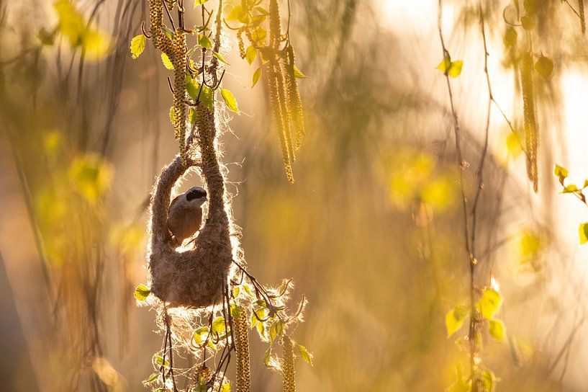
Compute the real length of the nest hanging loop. Around 17.2 cm, longest side.
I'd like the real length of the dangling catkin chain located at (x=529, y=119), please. 11.2 cm.
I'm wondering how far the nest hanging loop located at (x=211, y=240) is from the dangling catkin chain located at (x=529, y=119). Somewhere around 28.2 cm.
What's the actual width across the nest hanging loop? Maybe 6.8 cm.
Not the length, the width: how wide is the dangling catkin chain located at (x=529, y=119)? roughly 0.8 cm
